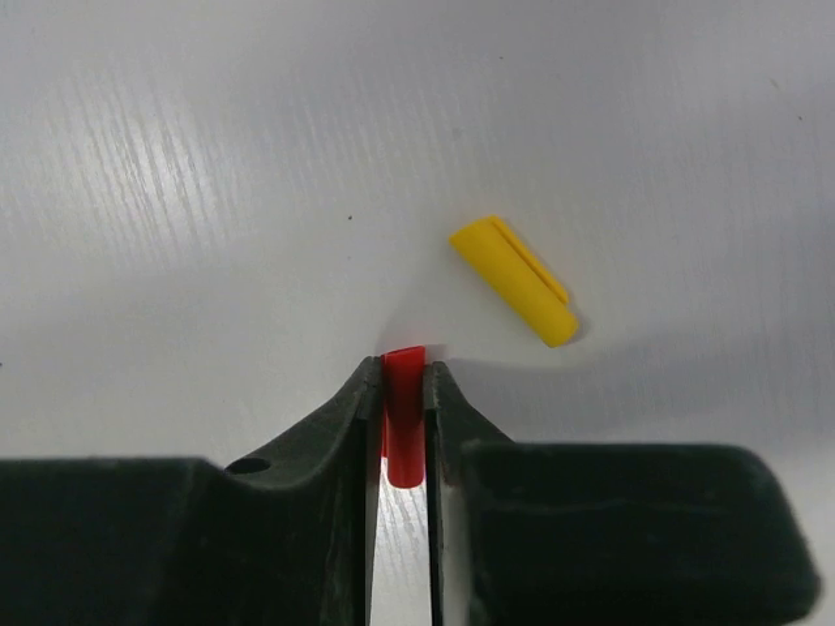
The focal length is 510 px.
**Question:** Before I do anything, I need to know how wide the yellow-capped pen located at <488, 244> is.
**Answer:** It's about 0.014 meters across.

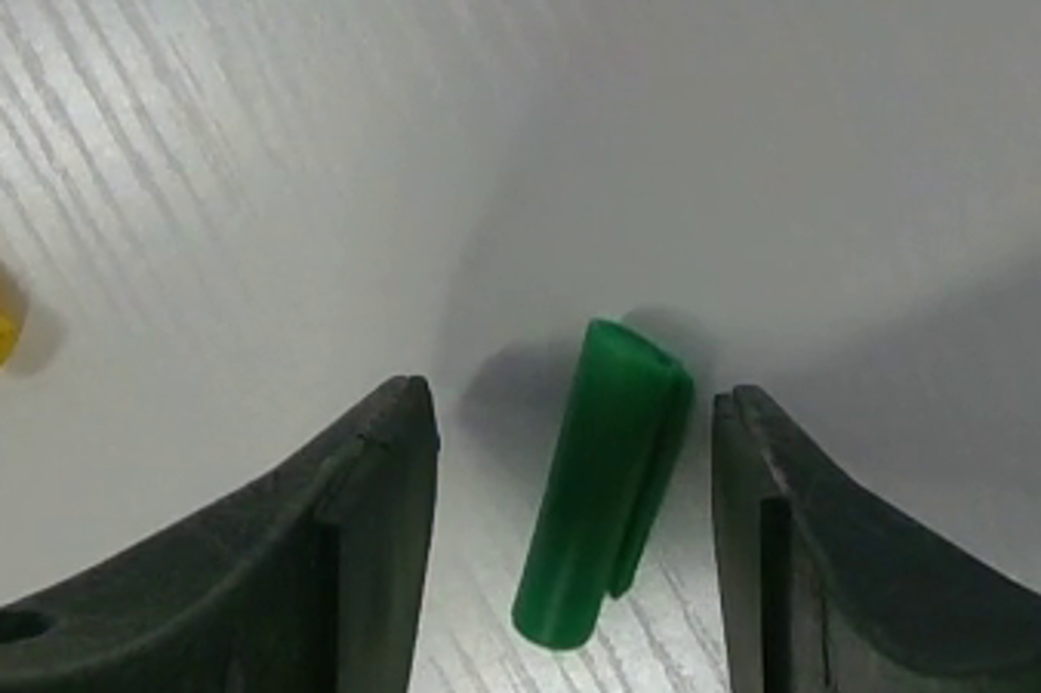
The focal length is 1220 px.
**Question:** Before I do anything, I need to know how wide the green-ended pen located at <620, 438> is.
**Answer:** It's about 0.014 meters across.

